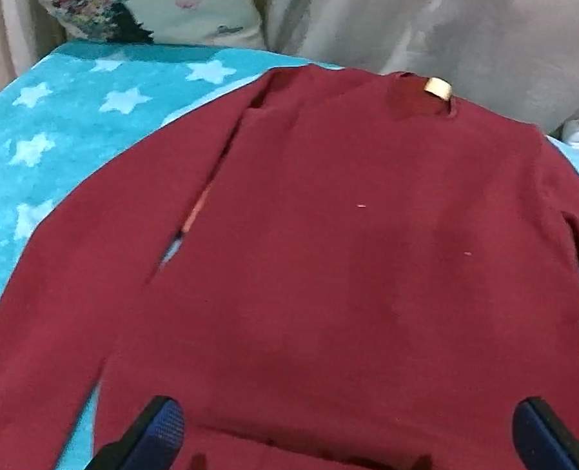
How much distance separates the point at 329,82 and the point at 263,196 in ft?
0.532

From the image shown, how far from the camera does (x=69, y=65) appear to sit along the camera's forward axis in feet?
1.473

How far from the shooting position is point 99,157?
0.336m

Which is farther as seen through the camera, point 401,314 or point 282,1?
point 282,1

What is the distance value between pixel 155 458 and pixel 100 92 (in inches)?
16.88

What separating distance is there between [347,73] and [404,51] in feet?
0.384

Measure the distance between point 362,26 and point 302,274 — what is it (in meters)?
0.354

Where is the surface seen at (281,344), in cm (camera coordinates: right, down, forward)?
(-0.5, 6.3, 22.3)

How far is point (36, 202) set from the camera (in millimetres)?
303

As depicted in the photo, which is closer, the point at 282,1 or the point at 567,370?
the point at 567,370

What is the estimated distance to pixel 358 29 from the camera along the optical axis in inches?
17.60

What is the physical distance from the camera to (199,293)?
243 mm

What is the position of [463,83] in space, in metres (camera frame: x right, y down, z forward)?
(0.213, -0.201, 0.447)

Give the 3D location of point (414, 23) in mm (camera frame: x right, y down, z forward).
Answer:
(138, -260, 412)

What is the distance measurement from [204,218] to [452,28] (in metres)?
0.359

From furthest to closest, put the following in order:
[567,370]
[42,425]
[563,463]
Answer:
[567,370] > [42,425] > [563,463]

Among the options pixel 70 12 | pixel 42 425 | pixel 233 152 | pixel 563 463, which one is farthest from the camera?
pixel 70 12

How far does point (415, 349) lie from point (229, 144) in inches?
8.47

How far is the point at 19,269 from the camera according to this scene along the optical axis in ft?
0.805

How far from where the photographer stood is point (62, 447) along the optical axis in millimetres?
183

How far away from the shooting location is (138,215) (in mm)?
278

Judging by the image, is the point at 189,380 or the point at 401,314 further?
the point at 401,314

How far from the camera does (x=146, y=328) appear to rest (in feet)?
0.744
